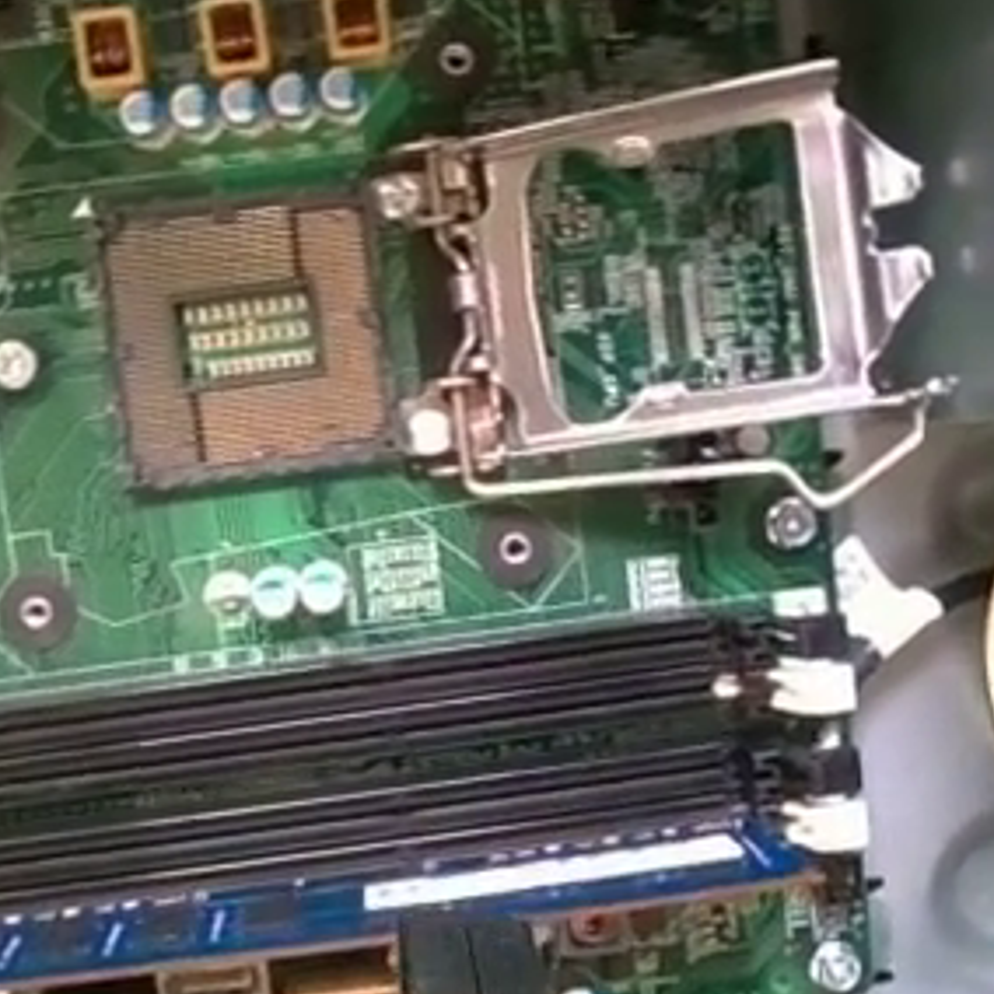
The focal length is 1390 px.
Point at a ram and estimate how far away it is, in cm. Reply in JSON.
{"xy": [295, 925], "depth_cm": 19.6}
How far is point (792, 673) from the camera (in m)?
0.202
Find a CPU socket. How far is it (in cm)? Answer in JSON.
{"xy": [250, 337], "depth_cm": 21.1}
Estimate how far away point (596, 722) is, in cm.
21.3
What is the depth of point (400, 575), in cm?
21.5
